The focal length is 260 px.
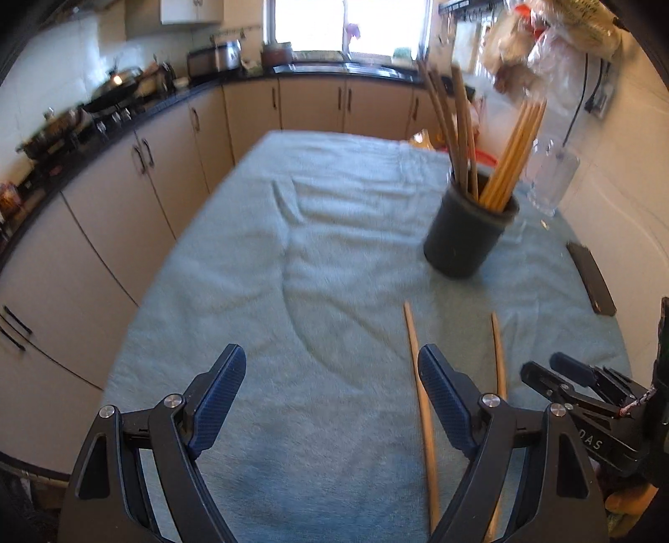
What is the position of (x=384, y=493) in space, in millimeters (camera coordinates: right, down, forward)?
(38, 156, 135)

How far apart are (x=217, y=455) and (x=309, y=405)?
8.4 cm

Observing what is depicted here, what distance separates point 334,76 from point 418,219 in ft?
4.010

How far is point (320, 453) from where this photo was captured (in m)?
0.155

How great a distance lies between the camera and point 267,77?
1.063m

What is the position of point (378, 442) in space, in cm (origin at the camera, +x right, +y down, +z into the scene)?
(3.4, 12.3, 16.2)

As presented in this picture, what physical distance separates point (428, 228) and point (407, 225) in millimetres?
30

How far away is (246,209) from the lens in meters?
0.319

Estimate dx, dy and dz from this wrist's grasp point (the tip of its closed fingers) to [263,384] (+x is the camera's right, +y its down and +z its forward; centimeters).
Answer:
(-5.4, 4.9, 5.5)

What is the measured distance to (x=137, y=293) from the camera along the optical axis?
2.725 feet

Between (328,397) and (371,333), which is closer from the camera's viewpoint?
(328,397)

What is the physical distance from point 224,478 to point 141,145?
1077 mm

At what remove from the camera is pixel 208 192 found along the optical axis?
4.286 ft

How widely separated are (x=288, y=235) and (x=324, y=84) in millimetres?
1270

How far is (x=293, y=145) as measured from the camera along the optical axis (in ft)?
1.509

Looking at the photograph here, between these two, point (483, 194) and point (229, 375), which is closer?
point (229, 375)

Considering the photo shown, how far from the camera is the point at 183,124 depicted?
89.3 centimetres

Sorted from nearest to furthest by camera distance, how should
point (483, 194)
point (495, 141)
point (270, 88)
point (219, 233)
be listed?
point (483, 194) < point (219, 233) < point (495, 141) < point (270, 88)

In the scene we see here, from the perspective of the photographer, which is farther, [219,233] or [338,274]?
[219,233]

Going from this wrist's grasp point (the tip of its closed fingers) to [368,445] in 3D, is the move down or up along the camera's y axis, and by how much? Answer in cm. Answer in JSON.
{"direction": "down", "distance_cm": 8.9}

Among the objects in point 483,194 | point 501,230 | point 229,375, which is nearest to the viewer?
point 229,375

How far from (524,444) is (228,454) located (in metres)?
0.184

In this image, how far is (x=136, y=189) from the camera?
733mm

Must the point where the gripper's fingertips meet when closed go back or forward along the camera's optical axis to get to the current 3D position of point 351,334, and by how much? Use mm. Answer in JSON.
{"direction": "forward", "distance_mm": 90}

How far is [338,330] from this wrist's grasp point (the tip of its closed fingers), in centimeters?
9.2

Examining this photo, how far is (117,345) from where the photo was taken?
70.9 cm

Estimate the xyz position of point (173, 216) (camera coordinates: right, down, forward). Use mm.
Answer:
(-747, -291, 1020)
